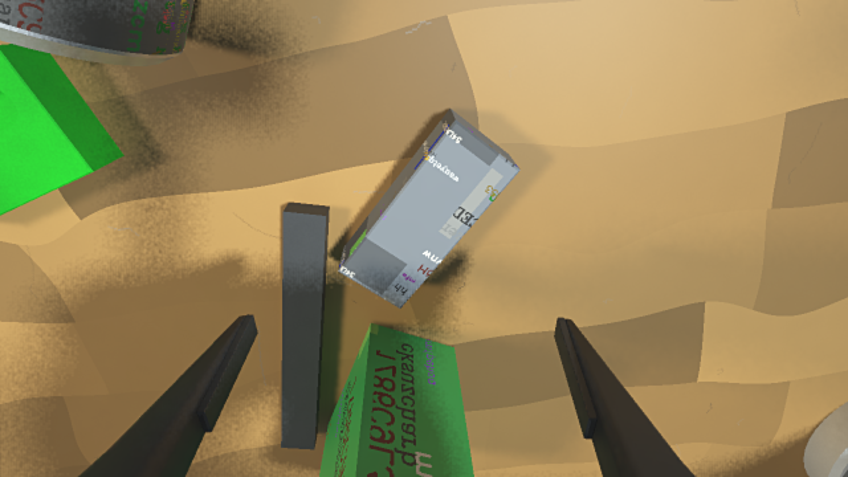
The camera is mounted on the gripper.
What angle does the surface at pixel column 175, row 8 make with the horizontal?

about 84°

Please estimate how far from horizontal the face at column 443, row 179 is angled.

about 0°

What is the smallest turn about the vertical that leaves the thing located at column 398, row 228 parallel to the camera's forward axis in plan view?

about 42°

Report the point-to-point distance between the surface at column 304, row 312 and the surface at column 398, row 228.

about 6 cm

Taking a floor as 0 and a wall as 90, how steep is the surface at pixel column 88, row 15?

about 47°

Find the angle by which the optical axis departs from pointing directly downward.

about 26°

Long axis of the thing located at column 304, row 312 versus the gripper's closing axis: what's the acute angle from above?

about 82°

